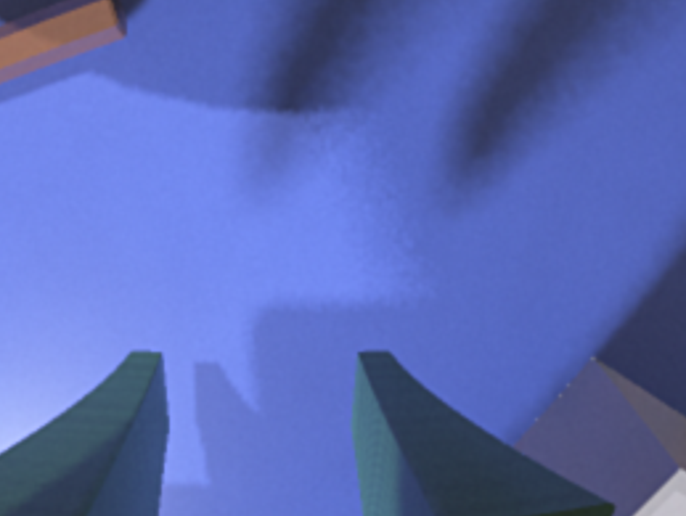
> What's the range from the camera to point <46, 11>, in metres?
roughly 0.081 metres
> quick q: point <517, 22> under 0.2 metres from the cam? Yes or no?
yes
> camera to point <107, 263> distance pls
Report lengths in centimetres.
roughly 10.2 centimetres
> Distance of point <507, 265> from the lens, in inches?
roughly 4.4 inches
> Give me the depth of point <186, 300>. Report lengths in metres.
roughly 0.106 metres
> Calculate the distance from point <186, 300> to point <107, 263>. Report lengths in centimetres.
roughly 1.4 centimetres
